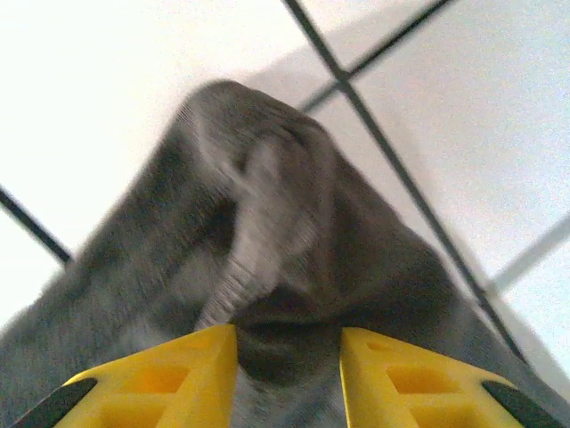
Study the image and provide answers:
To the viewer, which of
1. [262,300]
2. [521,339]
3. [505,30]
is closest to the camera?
[262,300]

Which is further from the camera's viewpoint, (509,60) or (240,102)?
(509,60)

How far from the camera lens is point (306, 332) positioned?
0.09 m

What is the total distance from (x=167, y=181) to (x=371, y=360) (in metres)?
0.07

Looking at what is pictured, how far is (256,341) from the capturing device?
90 millimetres

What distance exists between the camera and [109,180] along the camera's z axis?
0.10 m

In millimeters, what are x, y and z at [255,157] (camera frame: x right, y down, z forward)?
(-8, -16, 94)

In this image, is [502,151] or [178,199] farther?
[502,151]

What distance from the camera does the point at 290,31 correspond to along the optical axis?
10.7 centimetres

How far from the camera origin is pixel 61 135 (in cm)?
10.0

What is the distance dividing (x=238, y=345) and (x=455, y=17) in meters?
0.12

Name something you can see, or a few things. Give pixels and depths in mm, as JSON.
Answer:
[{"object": "t-shirt", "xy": [268, 215], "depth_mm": 91}]

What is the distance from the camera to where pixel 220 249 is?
0.11 m

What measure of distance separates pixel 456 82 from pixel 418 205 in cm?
4.4

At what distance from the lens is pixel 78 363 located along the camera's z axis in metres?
0.11

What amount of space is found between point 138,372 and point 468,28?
141 mm

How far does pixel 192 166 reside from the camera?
105 millimetres

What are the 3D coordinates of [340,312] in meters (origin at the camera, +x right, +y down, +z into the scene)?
(0.016, 0.026, 0.097)
